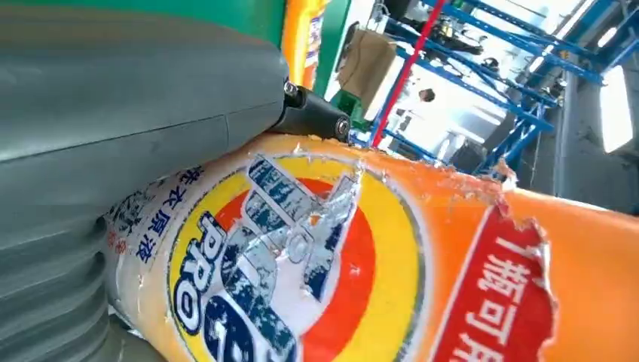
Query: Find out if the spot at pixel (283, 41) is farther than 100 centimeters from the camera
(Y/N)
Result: N
